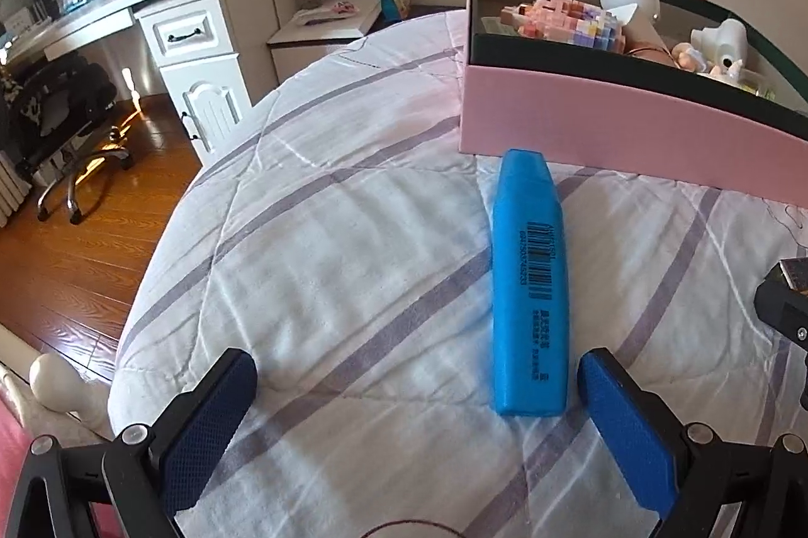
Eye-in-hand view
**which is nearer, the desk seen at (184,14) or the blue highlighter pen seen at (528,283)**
blue highlighter pen

